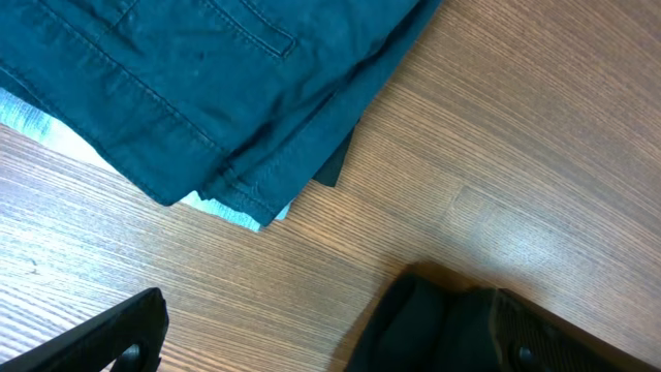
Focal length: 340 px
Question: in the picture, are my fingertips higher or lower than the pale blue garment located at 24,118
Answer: Lower

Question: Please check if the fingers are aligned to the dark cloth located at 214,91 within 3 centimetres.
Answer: No

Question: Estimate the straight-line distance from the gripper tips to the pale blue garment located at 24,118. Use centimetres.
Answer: 22.3

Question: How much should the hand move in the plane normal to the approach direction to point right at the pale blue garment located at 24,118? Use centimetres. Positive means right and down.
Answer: -18.4, -2.2

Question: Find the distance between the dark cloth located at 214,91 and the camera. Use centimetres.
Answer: 16.1

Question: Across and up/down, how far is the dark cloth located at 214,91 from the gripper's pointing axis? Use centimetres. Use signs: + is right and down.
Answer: -5.6, -4.3

